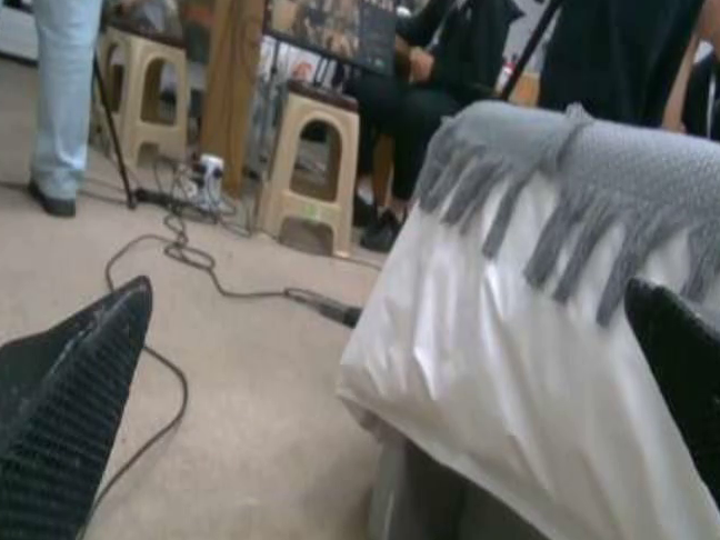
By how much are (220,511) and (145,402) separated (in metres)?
0.244

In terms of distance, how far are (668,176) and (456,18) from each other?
191.1 centimetres

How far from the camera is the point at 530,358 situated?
1.811ft

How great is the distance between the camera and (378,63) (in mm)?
2021

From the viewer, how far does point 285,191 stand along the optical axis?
1915 millimetres

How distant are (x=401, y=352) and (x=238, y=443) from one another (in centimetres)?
36.7

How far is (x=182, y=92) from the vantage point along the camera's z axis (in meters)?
2.171

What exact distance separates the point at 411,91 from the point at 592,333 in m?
1.742

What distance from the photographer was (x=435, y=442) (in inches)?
25.84

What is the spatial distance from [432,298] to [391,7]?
1568mm

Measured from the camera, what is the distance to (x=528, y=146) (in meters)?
0.601

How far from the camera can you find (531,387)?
0.547 metres

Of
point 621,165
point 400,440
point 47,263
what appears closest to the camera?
point 621,165

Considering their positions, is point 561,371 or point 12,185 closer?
point 561,371

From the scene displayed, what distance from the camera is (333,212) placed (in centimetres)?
194.8

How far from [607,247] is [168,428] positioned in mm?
702

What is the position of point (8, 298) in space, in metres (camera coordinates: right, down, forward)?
(-0.698, 0.042, 1.052)

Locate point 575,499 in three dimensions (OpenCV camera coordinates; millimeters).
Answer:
(204, 163, 510)

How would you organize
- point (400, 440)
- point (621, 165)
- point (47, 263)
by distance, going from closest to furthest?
1. point (621, 165)
2. point (400, 440)
3. point (47, 263)

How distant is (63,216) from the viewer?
4.874 ft

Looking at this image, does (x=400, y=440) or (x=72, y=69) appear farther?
(x=72, y=69)

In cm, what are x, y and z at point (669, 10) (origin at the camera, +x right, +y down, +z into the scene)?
(62.3, -39.1, 109.8)

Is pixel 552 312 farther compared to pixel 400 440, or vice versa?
pixel 400 440
